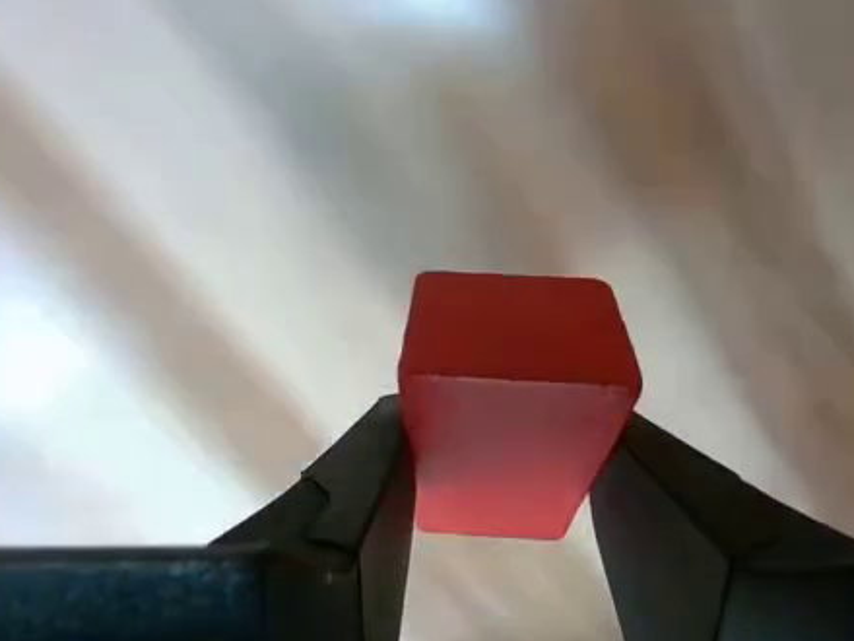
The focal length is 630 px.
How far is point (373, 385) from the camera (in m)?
0.17
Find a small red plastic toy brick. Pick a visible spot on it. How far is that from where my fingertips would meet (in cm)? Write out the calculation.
Where the fingertips would meet: at (504, 428), depth ≈ 11.0 cm
Small red plastic toy brick: at (513, 401), depth ≈ 7.8 cm
Ahead = object depth - fingertip depth = 7.8 - 11.0 = -3.2 cm
Right of the fingertips ≈ -0.2 cm
Down from the fingertips ≈ -0.9 cm
Total distance = √(ahead² + right² + down²) = √((-3.2)² + (-0.2)² + (-0.9)²) = 3.3 cm
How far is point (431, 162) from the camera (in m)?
0.13
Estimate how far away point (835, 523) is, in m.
0.17
